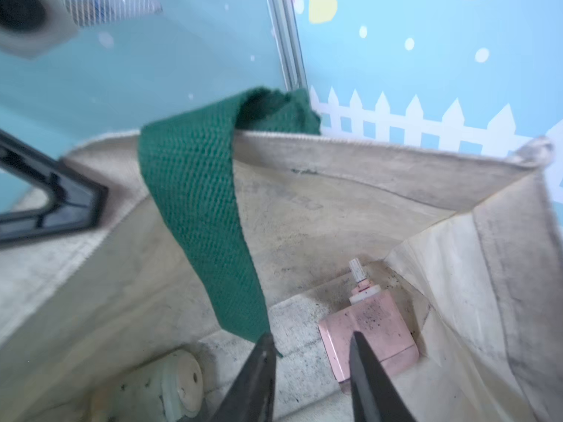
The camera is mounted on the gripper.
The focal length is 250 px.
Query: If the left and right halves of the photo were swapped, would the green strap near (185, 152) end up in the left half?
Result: No
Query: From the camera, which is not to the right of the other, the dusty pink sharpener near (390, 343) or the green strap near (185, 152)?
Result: The green strap
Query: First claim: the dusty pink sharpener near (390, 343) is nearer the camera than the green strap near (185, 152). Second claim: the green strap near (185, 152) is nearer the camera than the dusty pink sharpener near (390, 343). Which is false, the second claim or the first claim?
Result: The first claim
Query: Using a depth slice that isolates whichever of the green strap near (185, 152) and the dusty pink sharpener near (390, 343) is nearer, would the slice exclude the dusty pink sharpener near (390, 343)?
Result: Yes
